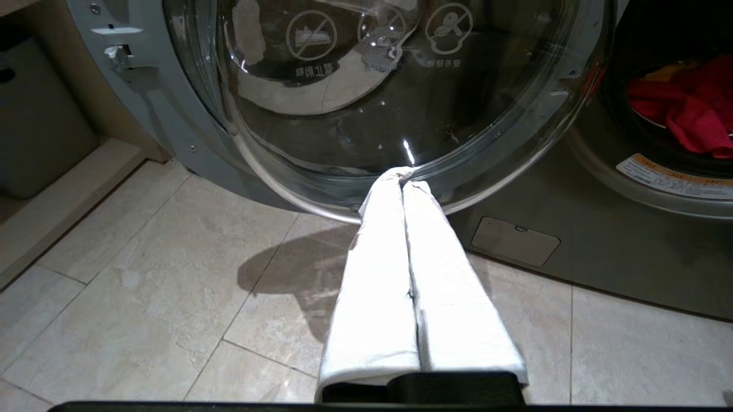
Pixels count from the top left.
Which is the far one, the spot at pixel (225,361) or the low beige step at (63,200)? The low beige step at (63,200)
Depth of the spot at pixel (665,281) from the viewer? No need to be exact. About 77 centimeters
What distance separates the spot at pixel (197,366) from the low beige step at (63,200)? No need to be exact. About 57 centimeters
